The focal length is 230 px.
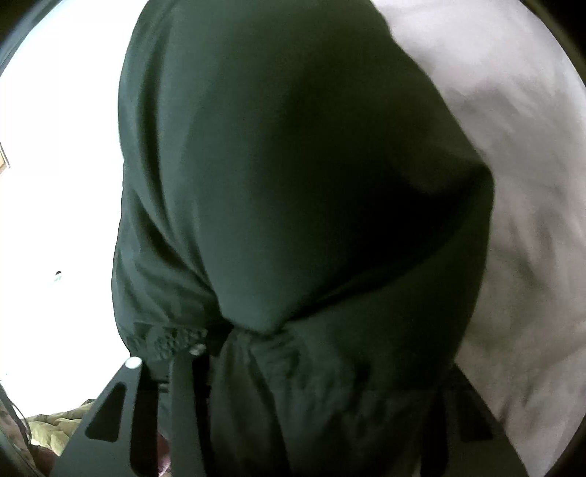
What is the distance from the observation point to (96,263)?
0.47 m
